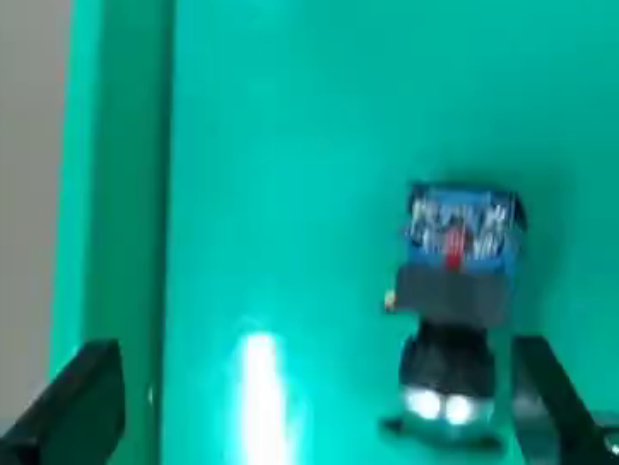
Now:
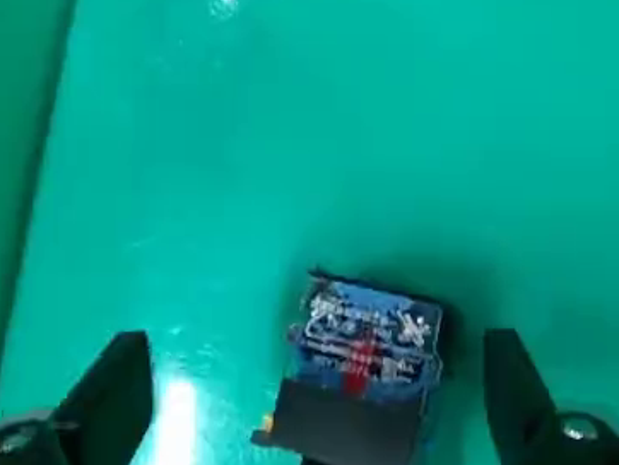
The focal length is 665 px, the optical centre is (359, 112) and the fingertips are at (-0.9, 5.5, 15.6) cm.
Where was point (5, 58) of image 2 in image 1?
[131, 41]
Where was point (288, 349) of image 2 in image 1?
[399, 244]
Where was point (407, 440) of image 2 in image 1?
[498, 295]
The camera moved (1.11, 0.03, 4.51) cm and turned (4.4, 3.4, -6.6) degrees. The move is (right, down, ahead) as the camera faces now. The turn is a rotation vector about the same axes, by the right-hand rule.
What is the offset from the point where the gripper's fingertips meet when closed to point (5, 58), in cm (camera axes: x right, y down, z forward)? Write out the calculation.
In image 1: (131, 41)
Lens distortion: small
Without the rotation = (131, 41) rotated by (-4.4, -3.4, 6.6) degrees = (95, 63)
Parallax in x = 95 - 5 = 90 px
Pixels from centre = 95 - 359 = -264 px
Depth = (focal length * move right - pixels from centre * move ahead) / parallax = (665 * 1.11 - (-264) * 4.51) / 90 = (738.15 - (-1190.64)) / 90 = 1928.79 / 90 = 21.4 cm
Right of the camera = (x - centre x) * depth / focal length = (5 - 359) * 21.4 / 665 = -11.4 cm
Down from the camera = (y - centre y) * depth / focal length = (58 - 112) * 21.4 / 665 = -1.7 cm
From the fingertips = (right, down, depth) - fingertips = (-11.4, -1.7, 21.4) - (-0.9, 5.5, 15.6) = (-10.5, -7.2, 5.8) cm
Would the fingertips close on that exact spot? no
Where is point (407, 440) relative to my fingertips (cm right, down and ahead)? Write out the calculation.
In image 1: (498, 295)
Lens distortion: small
Without the rotation = (498, 295) rotated by (-4.4, -3.4, 6.6) degrees = (435, 362)
Parallax in y = 362 - 440 = -78 px
Pixels from centre = 362 - 112 = 250 px
Depth = (focal length * move down - pixels from centre * move ahead) / parallax = (665 * 0.03 - 250 * 4.51) / (-78) = (19.95 - 1127.5) / (-78) = -1107.55 / (-78) = 14.2 cm
Right of the camera = (x - centre x) * depth / focal length = (407 - 359) * 14.2 / 665 = 1.0 cm
Down from the camera = (y - centre y) * depth / focal length = (440 - 112) * 14.2 / 665 = 7.0 cm
From the fingertips = (right, down, depth) - fingertips = (1.0, 7.0, 14.2) - (-0.9, 5.5, 15.6) = (1.9, 1.5, -1.4) cm
Would the fingertips close on that exact spot? maybe
